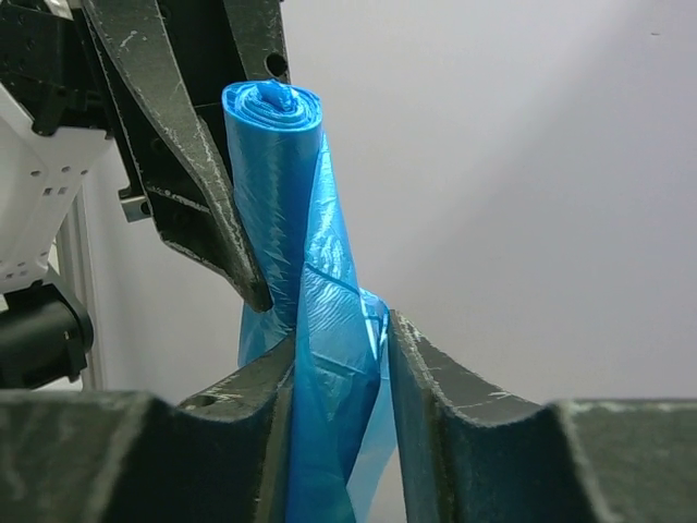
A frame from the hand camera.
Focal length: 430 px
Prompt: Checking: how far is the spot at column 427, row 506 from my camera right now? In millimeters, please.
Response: 68mm

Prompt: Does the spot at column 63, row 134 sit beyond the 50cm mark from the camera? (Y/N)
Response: N

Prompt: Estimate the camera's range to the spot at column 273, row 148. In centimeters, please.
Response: 10.2cm

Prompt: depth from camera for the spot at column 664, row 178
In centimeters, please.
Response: 46.7cm

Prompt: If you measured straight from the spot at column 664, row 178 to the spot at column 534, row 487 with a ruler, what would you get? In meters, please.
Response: 0.554m

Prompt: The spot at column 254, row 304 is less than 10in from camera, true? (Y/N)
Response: Y

